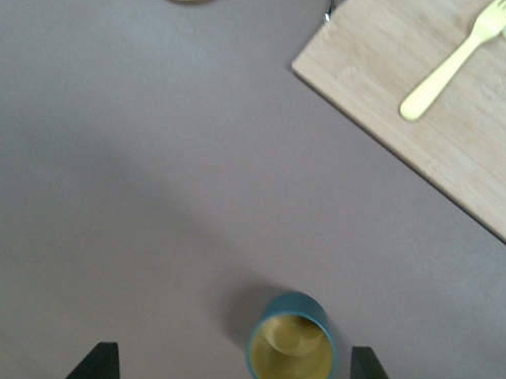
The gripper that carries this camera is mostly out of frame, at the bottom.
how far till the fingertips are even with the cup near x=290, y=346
about 283 millimetres
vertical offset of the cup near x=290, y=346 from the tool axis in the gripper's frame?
down by 112 millimetres
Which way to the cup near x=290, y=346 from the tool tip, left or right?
right
